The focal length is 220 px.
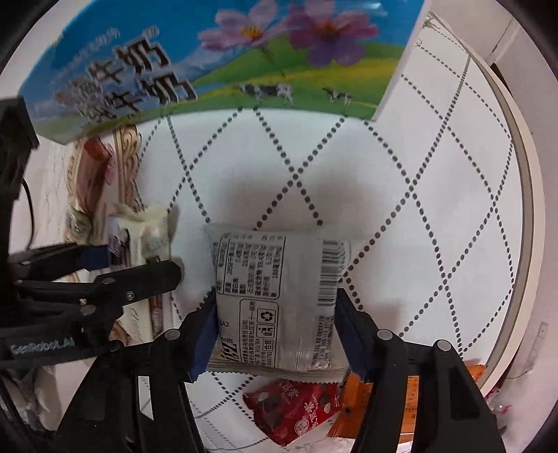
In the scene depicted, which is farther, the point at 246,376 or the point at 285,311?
the point at 246,376

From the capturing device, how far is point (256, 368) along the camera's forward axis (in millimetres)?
107

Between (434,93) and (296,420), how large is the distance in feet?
0.800

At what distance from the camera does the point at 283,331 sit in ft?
0.325

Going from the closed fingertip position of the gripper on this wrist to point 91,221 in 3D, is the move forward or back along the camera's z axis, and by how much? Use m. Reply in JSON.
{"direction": "forward", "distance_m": 0.045}

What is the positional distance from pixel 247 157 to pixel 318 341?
11.4cm

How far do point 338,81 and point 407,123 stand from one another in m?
0.060

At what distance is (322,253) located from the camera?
0.098 meters

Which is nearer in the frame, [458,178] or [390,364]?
[390,364]

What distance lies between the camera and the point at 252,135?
0.131 meters

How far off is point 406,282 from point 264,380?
0.388ft

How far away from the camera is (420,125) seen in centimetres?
11.1

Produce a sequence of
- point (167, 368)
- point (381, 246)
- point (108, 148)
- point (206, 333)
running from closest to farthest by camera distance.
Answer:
point (167, 368) → point (206, 333) → point (381, 246) → point (108, 148)

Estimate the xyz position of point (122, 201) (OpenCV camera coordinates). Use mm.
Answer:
(-138, -29, 158)

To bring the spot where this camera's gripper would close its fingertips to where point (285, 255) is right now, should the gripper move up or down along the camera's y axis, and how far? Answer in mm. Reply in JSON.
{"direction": "up", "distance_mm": 27}

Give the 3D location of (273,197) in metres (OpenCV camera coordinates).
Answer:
(-0.003, -0.022, 0.129)

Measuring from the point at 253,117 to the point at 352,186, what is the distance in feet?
0.256

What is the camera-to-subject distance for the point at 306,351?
0.328 ft

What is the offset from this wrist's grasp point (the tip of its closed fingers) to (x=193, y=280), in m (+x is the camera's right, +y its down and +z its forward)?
(-0.060, -0.005, 0.012)

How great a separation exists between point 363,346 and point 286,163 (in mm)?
106

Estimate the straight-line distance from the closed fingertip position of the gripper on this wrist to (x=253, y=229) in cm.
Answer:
4.3

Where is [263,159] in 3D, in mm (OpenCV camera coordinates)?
(-9, -46, 130)

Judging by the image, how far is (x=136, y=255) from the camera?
0.141 m

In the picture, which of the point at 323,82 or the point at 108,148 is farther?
the point at 108,148

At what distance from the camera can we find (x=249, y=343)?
0.331ft

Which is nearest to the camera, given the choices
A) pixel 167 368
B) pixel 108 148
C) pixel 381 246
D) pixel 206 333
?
pixel 167 368

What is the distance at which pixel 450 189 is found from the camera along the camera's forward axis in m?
0.108
